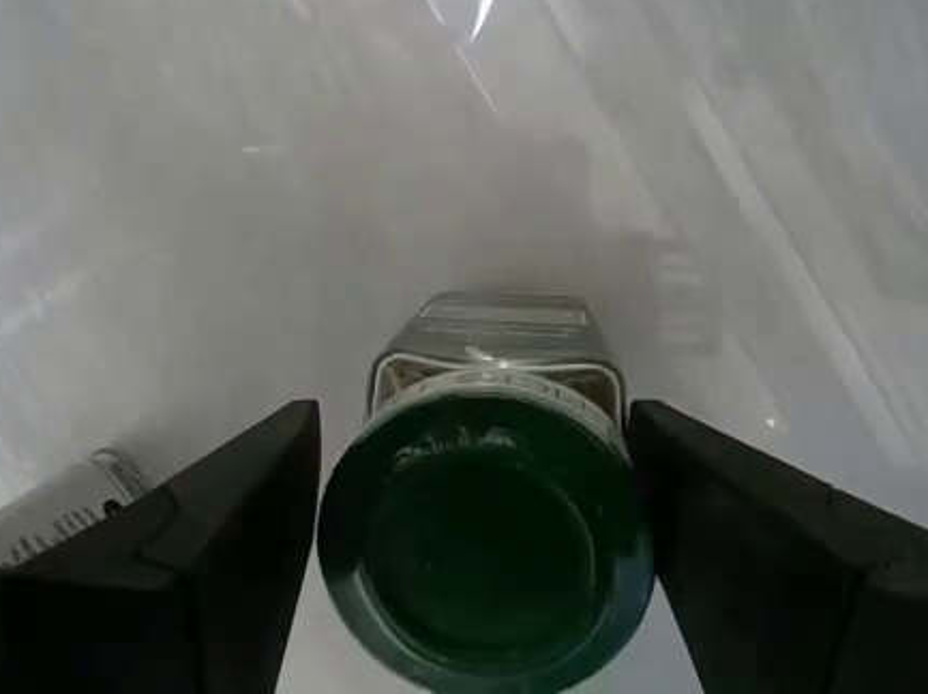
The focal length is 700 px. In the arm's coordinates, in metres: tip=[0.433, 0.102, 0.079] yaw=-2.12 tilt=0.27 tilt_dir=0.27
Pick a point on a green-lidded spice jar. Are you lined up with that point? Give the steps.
Green-lidded spice jar: pixel (483, 545)
Going straight down, the gripper lands at: (482, 435)
Offset right in the image ~ 0.003 m
Offset up in the image ~ -0.006 m
Image right, in the arm's axes = (cos(yaw), sin(yaw)) = (cos(-2.12), sin(-2.12)) = (-0.522, -0.853)
Image up, in the arm's axes = (-sin(yaw), cos(yaw)) = (0.853, -0.522)
Move = offset right * image right + offset up * image up = 0.003 * (-0.522, -0.853) + (-0.006) * (0.853, -0.522) = (-0.007, 0.001) m
New position = tip + move = (0.433, 0.102) + (-0.007, 0.001) = (0.426, 0.103) m
Length of the move = sqrt((-0.007)**2 + 0.001**2) = 0.007 m
Lined up (within 0.02 m)? 0.007 < 0.02, so yes
